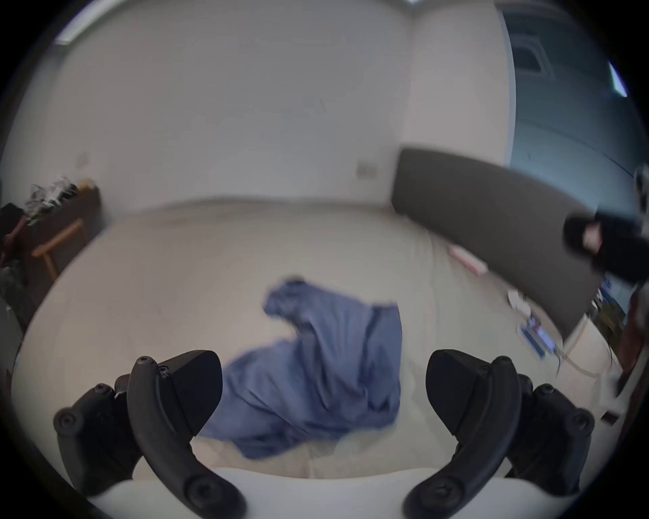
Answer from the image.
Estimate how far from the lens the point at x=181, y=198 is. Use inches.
37.2 in
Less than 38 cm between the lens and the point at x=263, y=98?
no
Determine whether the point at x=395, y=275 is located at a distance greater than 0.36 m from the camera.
yes
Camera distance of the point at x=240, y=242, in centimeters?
70.0 cm
